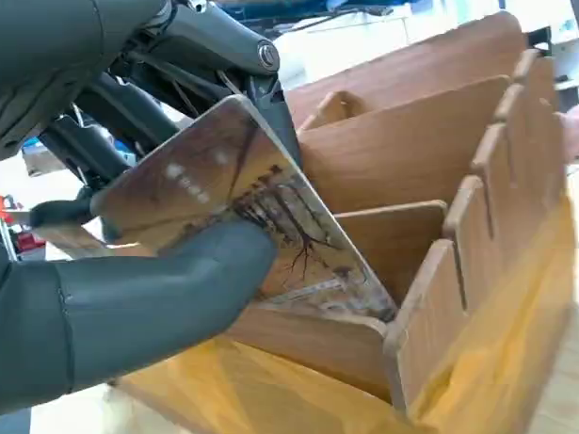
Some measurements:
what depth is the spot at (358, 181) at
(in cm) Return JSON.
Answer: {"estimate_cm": 21.3}
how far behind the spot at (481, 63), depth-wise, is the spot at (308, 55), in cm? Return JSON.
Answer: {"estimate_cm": 32.4}
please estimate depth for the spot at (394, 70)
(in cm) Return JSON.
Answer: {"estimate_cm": 23.2}
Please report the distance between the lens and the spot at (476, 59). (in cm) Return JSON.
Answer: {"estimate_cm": 20.2}
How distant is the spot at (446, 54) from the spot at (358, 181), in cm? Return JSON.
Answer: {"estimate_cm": 7.7}
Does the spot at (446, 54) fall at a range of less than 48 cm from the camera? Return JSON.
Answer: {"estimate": true}
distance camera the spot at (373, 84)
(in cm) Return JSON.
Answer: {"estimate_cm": 24.3}
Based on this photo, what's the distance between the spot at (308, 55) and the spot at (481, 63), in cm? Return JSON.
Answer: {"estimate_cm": 35.7}
